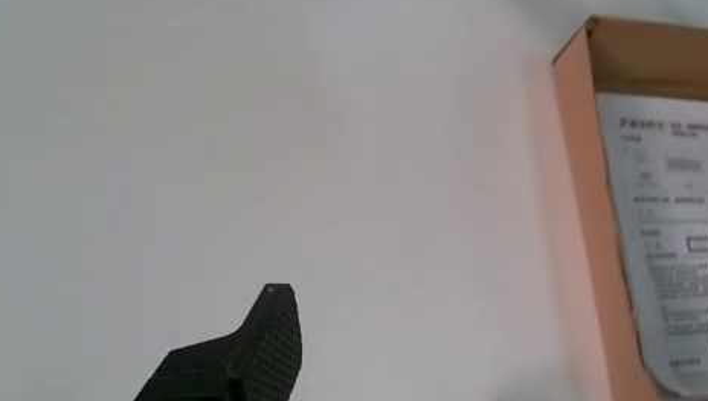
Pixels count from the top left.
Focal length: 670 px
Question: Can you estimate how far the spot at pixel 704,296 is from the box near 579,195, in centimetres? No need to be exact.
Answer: Somewhere around 11 centimetres.

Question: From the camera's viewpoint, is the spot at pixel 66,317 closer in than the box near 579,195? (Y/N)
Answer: Y

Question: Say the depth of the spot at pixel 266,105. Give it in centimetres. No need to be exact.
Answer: The depth is 40 centimetres.

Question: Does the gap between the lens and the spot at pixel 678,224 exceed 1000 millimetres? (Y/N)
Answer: N

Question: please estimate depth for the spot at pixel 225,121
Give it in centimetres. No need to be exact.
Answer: Around 39 centimetres.

